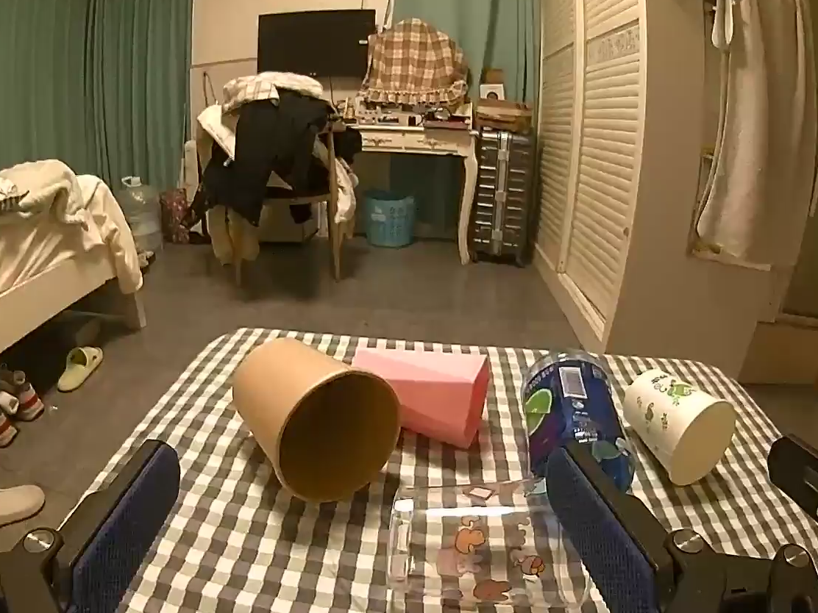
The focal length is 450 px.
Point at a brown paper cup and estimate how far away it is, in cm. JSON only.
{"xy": [323, 419], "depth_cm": 31.9}
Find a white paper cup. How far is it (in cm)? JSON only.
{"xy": [686, 425], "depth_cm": 24.2}
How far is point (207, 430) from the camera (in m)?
0.320
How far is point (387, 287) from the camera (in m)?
2.051
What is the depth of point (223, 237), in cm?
201.0
